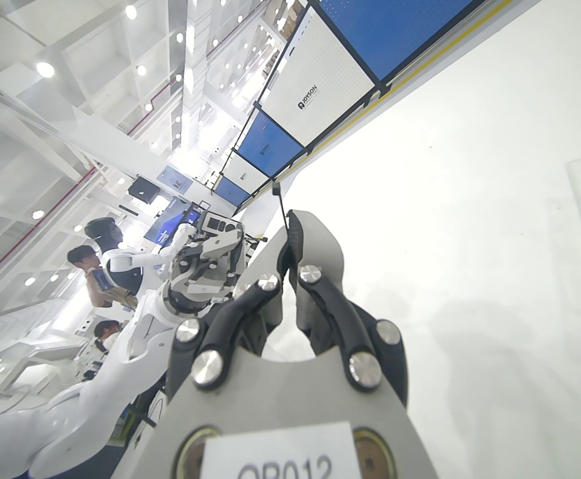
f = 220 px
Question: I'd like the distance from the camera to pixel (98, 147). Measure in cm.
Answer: 450.6 cm

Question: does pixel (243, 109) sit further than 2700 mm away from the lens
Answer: yes

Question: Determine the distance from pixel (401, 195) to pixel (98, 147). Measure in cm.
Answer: 643.8 cm

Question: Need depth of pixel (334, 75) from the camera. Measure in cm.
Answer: 227.3 cm

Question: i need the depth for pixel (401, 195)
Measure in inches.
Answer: 11.9 in

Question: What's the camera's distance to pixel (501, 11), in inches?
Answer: 53.1 in

